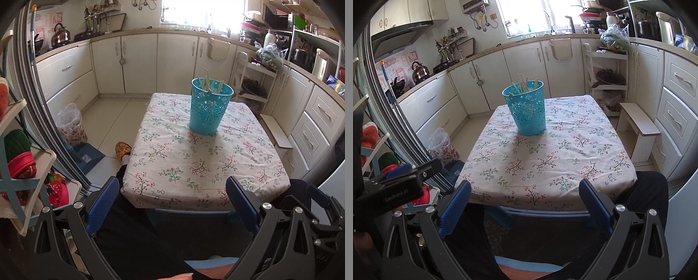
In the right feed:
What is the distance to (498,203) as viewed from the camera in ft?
1.035

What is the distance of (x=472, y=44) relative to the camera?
1.341 m

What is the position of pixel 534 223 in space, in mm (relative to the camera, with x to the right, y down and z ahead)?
(49, 415, 605)

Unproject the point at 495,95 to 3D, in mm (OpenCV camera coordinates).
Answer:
(-345, -552, 1410)

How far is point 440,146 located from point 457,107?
744 millimetres

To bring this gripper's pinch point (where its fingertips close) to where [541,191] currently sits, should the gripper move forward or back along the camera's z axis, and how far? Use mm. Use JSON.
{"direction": "forward", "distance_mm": 155}

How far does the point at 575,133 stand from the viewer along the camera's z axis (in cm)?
40.7

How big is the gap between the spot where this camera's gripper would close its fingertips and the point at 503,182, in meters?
0.212

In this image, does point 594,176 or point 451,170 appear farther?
point 451,170

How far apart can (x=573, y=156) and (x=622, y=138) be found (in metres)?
0.826

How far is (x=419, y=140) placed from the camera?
26.06 inches

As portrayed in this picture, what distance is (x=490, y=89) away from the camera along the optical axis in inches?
53.32

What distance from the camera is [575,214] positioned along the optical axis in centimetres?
58.8

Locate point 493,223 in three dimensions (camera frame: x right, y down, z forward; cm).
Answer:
(-18.6, 45.2, 65.3)

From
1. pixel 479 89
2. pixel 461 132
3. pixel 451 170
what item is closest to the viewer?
pixel 451 170

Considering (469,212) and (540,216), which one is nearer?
(469,212)

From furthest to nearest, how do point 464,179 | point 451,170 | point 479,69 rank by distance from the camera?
point 479,69, point 451,170, point 464,179

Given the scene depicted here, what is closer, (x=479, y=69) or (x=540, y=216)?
(x=540, y=216)

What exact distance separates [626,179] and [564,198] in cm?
15.6

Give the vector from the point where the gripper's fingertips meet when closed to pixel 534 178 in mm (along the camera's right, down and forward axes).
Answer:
(21, 47, 189)

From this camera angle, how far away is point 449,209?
7.1 centimetres

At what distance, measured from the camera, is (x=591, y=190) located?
3.58 inches

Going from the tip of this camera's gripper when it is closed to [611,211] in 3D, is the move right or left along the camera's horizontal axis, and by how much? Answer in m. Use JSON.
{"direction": "right", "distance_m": 0.055}

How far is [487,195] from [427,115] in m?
1.209

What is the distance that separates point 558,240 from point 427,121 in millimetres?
1423

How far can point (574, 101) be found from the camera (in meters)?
0.560

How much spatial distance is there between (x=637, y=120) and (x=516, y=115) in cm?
75.6
